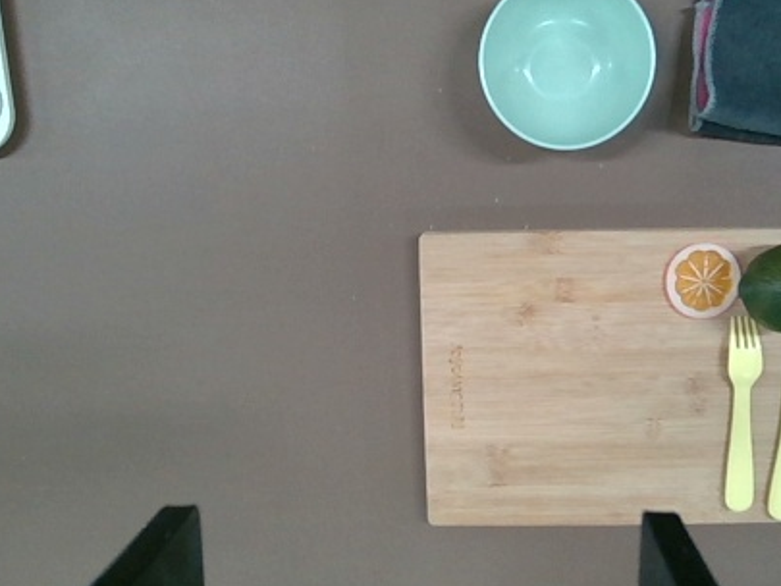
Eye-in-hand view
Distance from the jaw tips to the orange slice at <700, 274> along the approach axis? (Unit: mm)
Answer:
That'd be 399 millimetres.
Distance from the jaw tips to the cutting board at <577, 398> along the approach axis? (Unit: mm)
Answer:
That'd be 411 millimetres.
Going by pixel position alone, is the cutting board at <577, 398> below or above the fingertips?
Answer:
The cutting board at <577, 398> appears above the fingertips in the picture.
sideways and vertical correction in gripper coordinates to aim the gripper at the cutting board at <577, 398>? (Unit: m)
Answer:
Move the gripper 0.093 metres right and 0.098 metres down.
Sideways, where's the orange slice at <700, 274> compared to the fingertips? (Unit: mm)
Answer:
My estimate is 183 millimetres right.
